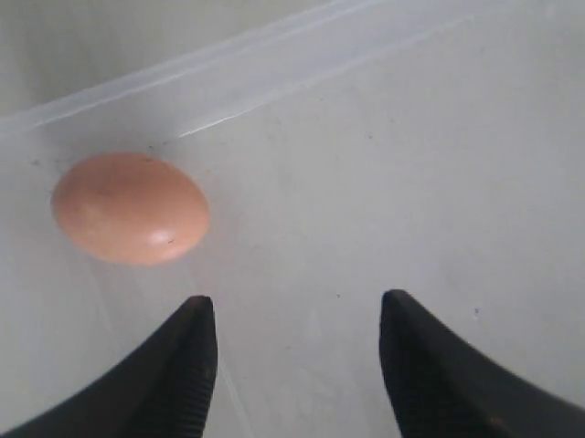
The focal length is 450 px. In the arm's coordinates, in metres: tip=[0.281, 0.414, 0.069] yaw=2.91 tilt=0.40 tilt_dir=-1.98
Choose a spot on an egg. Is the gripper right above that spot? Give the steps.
Egg: pixel (131, 207)
Spot straight below the gripper: (276, 282)
Gap right in the image: about -0.054 m
Gap up in the image: about 0.032 m
Image right, in the arm's axes = (cos(yaw), sin(yaw)) = (cos(2.91), sin(2.91)) = (-0.973, 0.230)
Image up, in the arm's axes = (-sin(yaw), cos(yaw)) = (-0.230, -0.973)
Move = gap right * image right + gap up * image up = -0.054 * (-0.973, 0.230) + 0.032 * (-0.230, -0.973) = (0.045, -0.044) m
Target = tip + move = (0.281, 0.414) + (0.045, -0.044) = (0.326, 0.370) m
Distance to move = sqrt(0.045^2 + (-0.044)^2) = 0.063 m
Lined up (within 0.02 m)? 0.063 >= 0.02, so no
